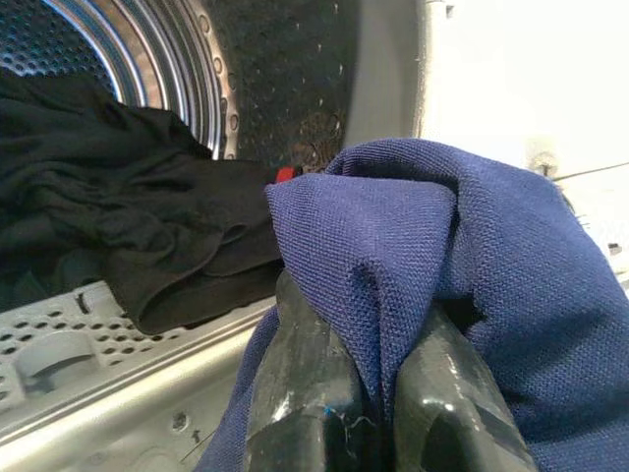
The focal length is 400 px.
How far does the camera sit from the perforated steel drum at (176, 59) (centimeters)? 62.1 cm
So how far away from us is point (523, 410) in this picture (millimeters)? 79 mm
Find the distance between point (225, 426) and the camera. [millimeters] 99 mm
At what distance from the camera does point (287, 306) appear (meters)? 0.073 m
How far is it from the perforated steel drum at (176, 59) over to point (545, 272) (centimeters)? 66.8 cm
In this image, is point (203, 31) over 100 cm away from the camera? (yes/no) no
